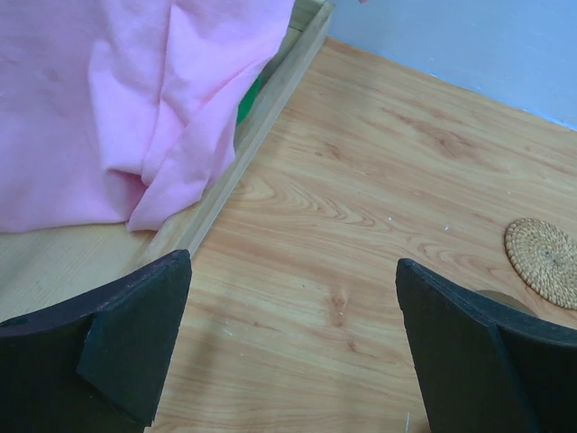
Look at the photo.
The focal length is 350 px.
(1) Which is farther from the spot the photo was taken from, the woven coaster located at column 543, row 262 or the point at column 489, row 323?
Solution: The woven coaster located at column 543, row 262.
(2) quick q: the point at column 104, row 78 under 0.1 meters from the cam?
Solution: No.
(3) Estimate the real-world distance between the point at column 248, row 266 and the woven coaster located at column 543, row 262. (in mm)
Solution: About 308 millimeters.
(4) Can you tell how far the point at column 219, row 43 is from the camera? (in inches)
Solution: About 8.8 inches.
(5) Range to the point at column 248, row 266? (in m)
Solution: About 0.290 meters.
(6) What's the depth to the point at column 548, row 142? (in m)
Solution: About 0.513 meters.
